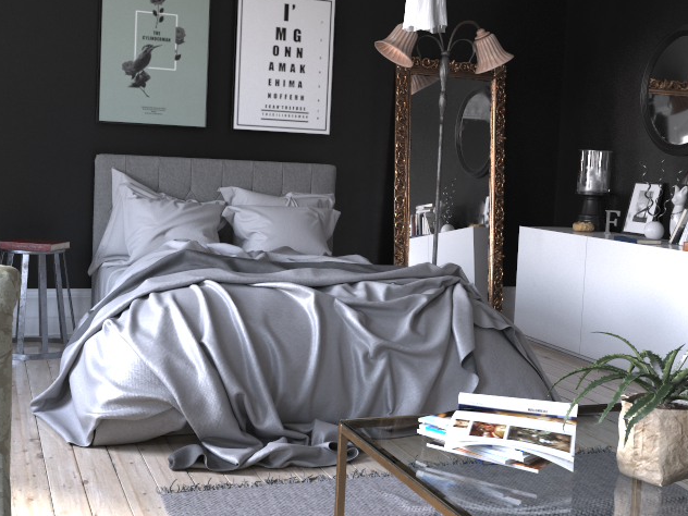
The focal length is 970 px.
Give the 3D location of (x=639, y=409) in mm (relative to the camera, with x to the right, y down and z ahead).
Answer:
(733, 377, 2381)

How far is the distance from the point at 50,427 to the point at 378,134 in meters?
3.87

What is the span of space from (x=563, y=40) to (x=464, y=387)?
435 cm

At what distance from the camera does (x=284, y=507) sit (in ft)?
12.1

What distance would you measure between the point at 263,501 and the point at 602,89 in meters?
5.11

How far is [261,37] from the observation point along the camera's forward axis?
7206 mm

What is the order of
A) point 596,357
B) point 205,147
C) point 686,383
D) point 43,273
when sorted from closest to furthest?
point 686,383 → point 43,273 → point 596,357 → point 205,147

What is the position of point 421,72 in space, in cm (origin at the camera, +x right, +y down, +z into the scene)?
(62, -149, 769)

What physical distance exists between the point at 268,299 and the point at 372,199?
3.06m

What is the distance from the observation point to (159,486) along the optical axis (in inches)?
154

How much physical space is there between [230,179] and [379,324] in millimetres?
2644

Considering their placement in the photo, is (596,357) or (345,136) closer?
(596,357)

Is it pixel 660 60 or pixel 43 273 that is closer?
pixel 43 273

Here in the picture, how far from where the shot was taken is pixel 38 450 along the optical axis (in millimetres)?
4306

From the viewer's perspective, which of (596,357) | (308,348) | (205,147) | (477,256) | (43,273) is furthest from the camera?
(477,256)

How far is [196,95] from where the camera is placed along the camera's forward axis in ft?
23.3

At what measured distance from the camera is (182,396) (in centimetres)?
429

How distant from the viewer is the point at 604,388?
599 cm

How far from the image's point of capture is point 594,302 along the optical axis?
6.64 metres

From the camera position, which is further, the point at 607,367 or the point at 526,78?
the point at 526,78

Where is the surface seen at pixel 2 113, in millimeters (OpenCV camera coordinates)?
(-2344, -993, 6696)

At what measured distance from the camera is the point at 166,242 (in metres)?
6.39

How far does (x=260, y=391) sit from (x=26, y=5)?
371 cm
